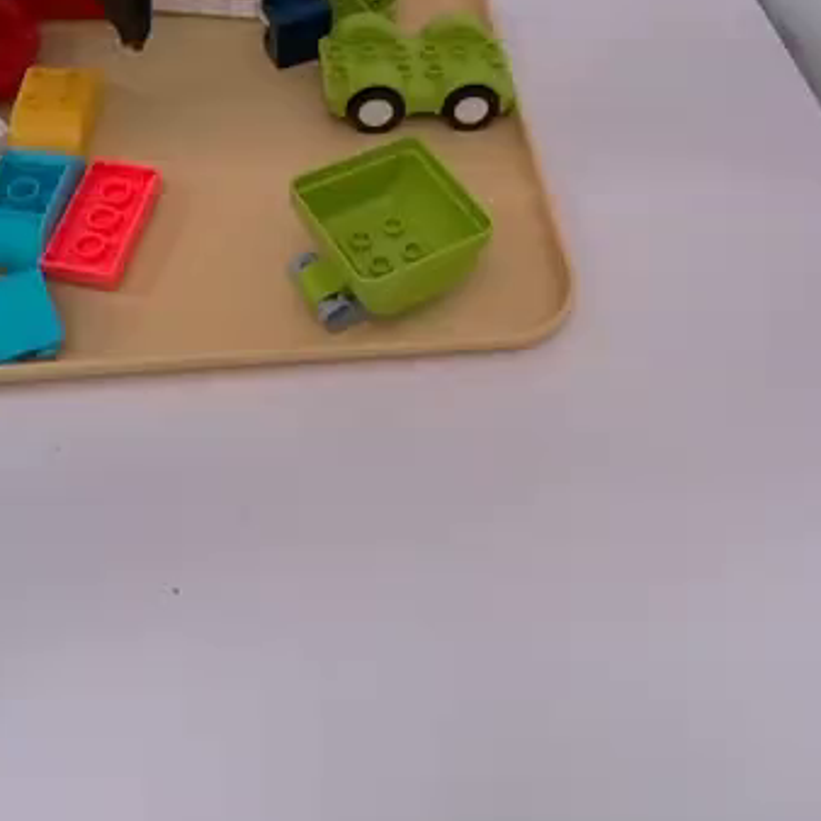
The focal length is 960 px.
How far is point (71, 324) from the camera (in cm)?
39.3
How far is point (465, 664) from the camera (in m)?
0.32
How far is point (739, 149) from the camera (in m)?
0.50
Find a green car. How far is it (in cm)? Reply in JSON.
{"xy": [384, 76], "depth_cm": 46.3}
